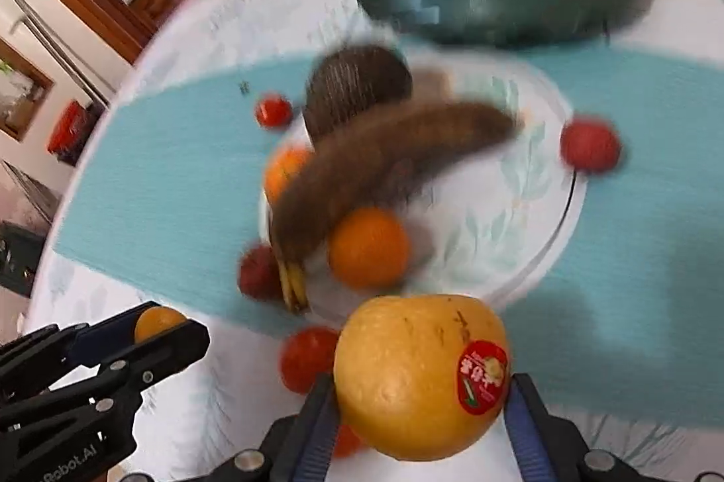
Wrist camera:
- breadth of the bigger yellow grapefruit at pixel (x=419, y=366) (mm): 48
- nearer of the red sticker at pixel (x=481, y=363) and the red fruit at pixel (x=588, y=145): red sticker
